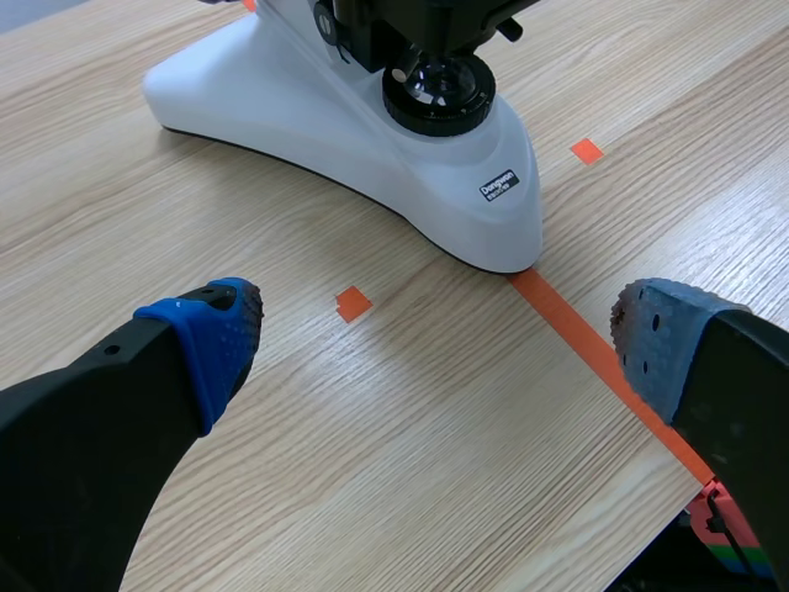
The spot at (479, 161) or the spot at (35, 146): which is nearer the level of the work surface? The spot at (35, 146) is lower.
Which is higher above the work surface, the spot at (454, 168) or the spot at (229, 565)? It's the spot at (454, 168).
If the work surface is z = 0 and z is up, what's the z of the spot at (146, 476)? Its height is 18.5 cm.
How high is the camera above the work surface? The camera is at 27.3 cm.
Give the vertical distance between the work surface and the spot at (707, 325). It's 19.5 cm up.
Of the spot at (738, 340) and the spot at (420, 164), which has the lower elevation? It's the spot at (420, 164).
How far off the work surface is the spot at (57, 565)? It's 19.8 cm up.
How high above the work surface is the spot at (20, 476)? Its height is 20.9 cm.
